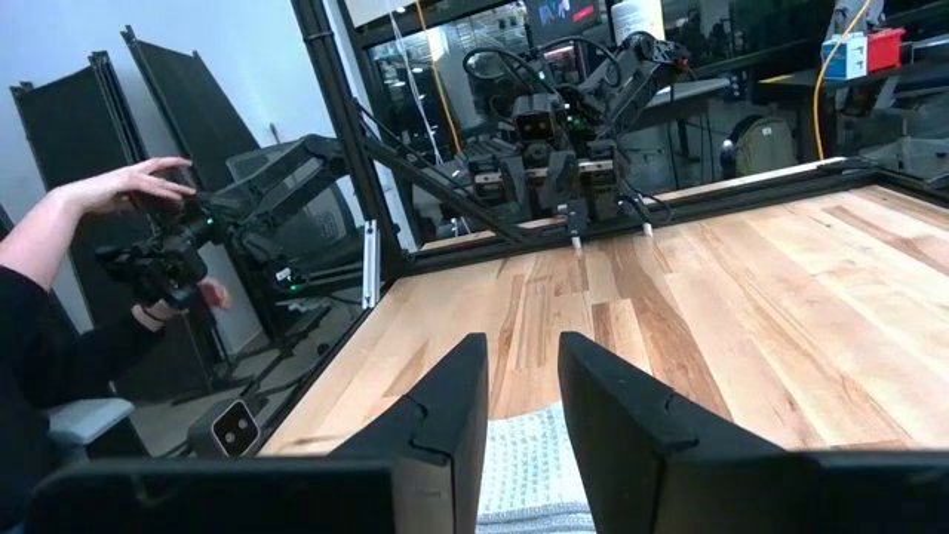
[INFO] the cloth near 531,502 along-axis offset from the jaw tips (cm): 13.0
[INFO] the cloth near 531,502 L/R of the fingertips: right
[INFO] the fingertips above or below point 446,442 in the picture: above
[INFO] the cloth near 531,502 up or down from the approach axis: down
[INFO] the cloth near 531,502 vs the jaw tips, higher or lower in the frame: lower
